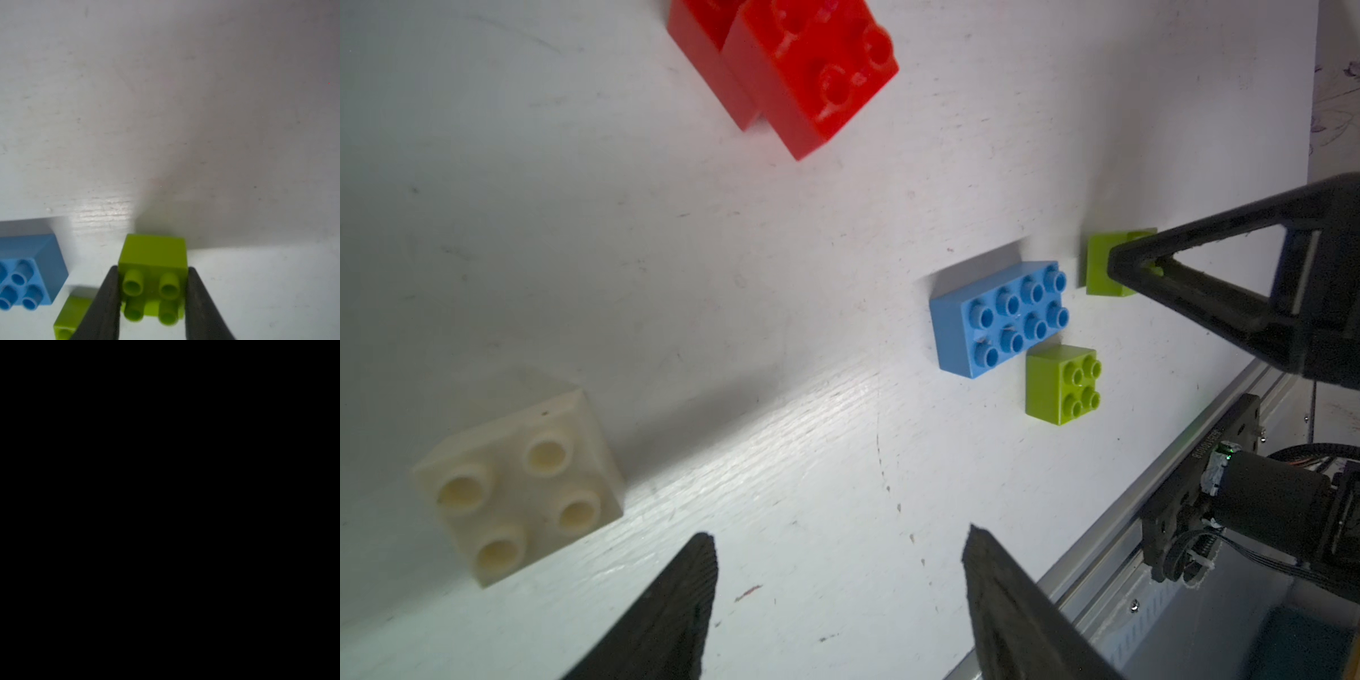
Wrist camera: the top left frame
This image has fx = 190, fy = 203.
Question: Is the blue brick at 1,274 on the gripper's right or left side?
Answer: For the blue brick at 1,274, it's left.

